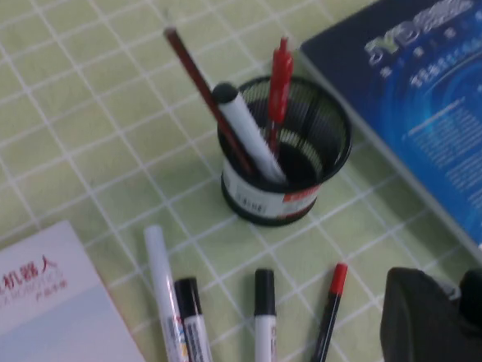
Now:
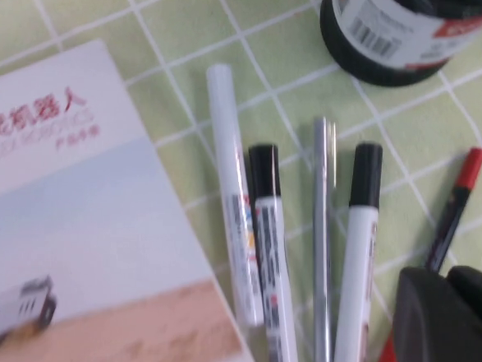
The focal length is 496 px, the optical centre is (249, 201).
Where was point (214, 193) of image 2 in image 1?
[155, 317]
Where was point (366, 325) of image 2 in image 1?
out of view
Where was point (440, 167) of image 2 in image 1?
[317, 279]
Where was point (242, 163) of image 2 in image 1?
[174, 293]
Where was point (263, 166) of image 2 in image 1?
[188, 294]
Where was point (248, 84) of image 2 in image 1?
[175, 235]
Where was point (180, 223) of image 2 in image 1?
[129, 344]
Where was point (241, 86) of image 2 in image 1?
[170, 237]
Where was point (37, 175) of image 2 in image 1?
[23, 321]
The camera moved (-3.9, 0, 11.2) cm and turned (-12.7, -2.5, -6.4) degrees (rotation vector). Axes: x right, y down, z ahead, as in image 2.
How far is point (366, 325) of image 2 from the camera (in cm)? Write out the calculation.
Same point in image 1: out of view, so can't triangulate
Estimated depth ~ 25.8 cm
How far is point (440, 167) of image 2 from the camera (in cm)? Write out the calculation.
Same point in image 1: (317, 279)
Lens distortion: small
With the camera's turn undone = (317, 279) rotated by (12.7, 2.5, 6.4) degrees = (335, 177)
Disparity in x = 335 - 440 = -105 px
Pixels from centre = 335 - 249 = 86 px
Depth = (focal length * move right - pixels from centre * move ahead) / disparity = (496 * (-3.9) - 86 * 11.2) / (-105) = (-1934.4 - 963.2) / (-105) = -2897.6 / (-105) = 27.6 cm
